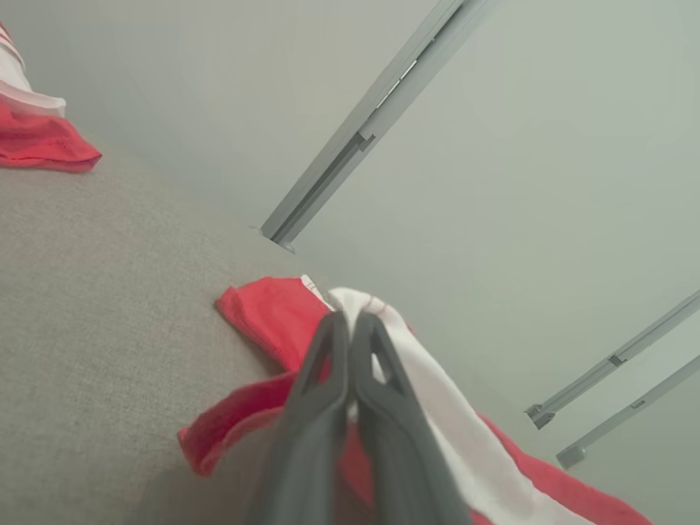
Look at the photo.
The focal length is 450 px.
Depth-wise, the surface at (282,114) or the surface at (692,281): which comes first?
surface at (282,114)

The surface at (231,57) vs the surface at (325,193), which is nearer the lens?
surface at (231,57)

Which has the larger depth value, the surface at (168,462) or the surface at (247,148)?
surface at (247,148)

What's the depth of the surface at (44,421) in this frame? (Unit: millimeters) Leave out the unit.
190

